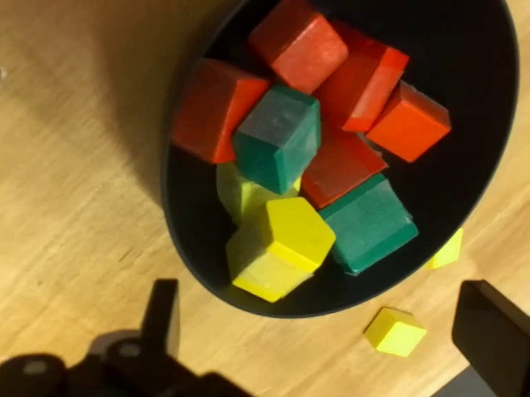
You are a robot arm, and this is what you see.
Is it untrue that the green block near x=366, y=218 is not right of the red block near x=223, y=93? yes
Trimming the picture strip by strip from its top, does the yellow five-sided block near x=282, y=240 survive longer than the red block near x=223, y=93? yes
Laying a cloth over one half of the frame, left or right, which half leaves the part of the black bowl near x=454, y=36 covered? right
